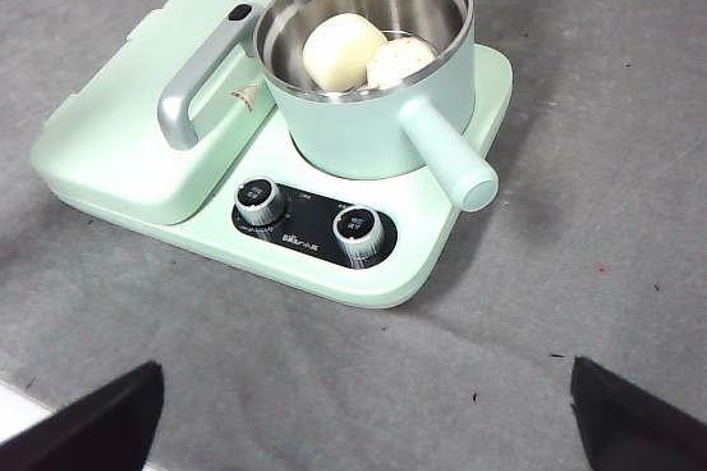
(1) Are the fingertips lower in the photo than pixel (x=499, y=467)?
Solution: no
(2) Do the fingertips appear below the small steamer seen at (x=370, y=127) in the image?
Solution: yes
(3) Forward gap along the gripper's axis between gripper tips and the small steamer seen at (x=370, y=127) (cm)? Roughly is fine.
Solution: around 29 centimeters
